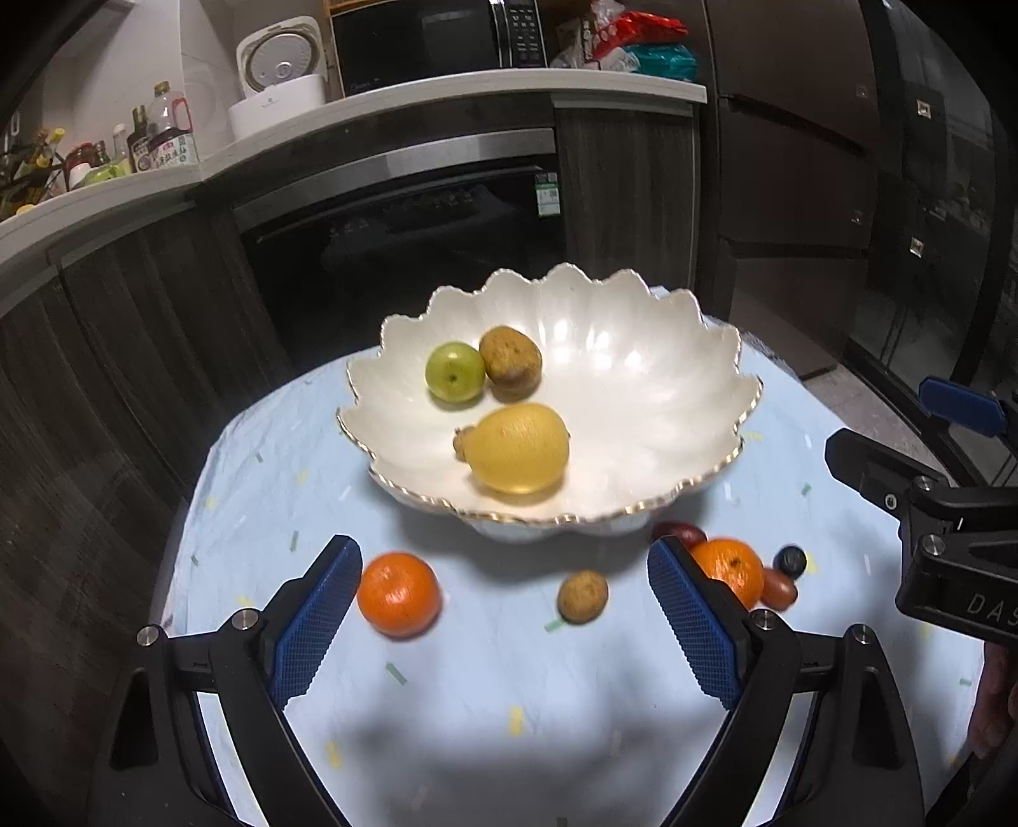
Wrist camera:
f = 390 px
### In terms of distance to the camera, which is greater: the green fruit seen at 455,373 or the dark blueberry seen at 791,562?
green fruit

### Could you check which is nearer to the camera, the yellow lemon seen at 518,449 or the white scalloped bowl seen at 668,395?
yellow lemon

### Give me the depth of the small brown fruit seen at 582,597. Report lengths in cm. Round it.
18

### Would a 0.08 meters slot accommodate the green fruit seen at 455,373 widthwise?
Yes.

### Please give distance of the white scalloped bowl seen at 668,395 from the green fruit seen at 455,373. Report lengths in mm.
169

